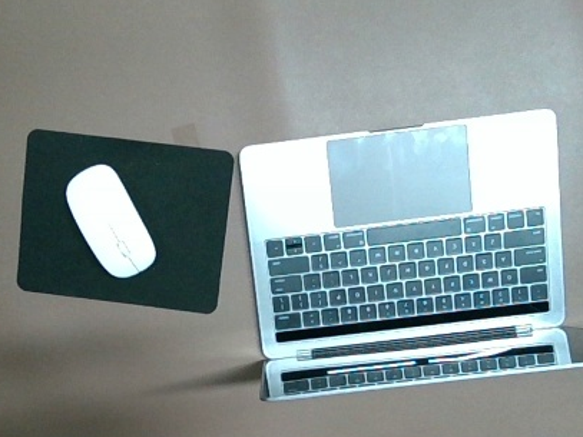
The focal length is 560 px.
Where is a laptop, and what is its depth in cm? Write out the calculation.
Location: (407, 242)
Edges: (253, 271), (560, 237)
Span in the image = sqrt((560 - 253)^2 + (271 - 237)^2) = 309 px
Actual span: about 30.3 cm
Distance from the camera = focal length * actual span / span in the image = 560 * 30.3 / 309 = 54.9 cm
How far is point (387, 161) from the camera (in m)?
0.54
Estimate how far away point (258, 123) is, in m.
0.54
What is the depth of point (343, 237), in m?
0.54
